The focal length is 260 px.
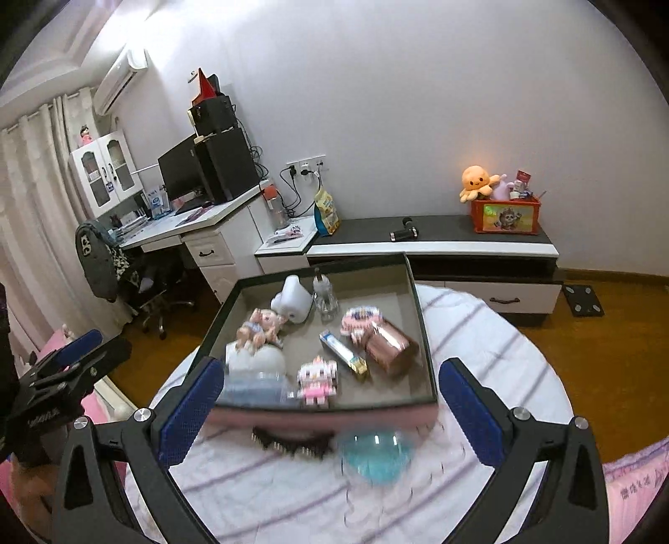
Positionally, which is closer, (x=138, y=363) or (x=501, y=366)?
(x=501, y=366)

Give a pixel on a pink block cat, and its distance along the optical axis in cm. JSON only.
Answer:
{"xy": [317, 379], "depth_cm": 26.0}

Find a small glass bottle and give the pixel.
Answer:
[325,297]

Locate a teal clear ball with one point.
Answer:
[376, 456]

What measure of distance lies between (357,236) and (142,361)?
1.741 meters

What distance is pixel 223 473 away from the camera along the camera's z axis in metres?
0.210

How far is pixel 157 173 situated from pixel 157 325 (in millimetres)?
1322

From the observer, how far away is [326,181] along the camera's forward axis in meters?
1.343

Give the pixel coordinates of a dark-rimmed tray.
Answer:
(417, 318)

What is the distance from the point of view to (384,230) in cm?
121.9

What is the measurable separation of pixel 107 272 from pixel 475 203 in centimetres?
214.5

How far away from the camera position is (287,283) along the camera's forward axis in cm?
37.5

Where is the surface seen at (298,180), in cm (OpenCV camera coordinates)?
(-17.6, -60.7, 137.4)

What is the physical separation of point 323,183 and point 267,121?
0.492 metres

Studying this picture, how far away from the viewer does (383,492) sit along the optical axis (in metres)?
0.171

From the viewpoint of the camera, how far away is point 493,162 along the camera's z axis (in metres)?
0.955

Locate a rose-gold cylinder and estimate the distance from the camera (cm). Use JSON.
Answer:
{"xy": [389, 343], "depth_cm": 25.4}

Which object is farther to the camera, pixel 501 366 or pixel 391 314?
pixel 391 314

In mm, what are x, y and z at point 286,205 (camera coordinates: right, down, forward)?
(-263, -496, 1508)

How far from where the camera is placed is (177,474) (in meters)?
0.207

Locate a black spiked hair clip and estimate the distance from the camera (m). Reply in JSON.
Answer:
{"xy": [293, 440], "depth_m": 0.230}

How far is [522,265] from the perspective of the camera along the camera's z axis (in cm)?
88.7

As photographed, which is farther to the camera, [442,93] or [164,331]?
[164,331]
